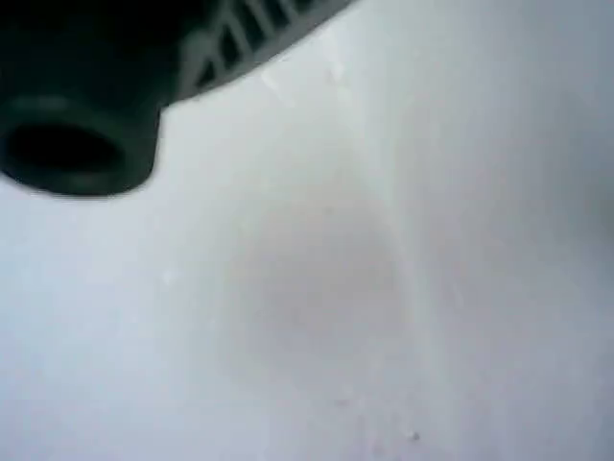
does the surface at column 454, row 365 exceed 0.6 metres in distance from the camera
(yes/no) No
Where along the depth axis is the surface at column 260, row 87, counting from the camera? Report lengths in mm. Roughly 236 millimetres.
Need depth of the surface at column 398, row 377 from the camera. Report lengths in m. Estimated at 0.236 metres.
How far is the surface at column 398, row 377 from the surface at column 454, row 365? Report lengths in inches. About 1.2 inches, straight-line.
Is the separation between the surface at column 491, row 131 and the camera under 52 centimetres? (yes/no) Yes
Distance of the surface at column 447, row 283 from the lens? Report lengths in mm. About 233 millimetres from the camera.
